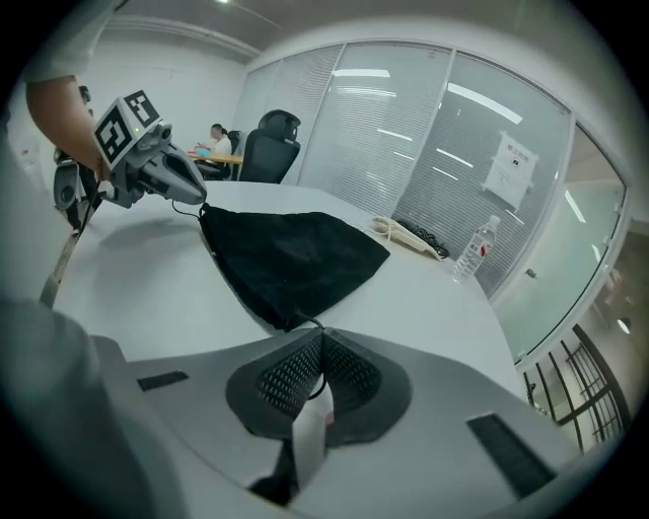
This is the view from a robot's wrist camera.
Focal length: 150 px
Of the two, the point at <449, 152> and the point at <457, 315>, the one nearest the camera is the point at <457, 315>.
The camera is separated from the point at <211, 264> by 16.6 centimeters.
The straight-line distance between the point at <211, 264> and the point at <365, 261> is 25.6 centimeters.
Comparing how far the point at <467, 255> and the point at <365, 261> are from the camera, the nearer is the point at <365, 261>.
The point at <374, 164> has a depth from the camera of 113.1 centimeters.
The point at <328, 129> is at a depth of 124.6 centimeters.
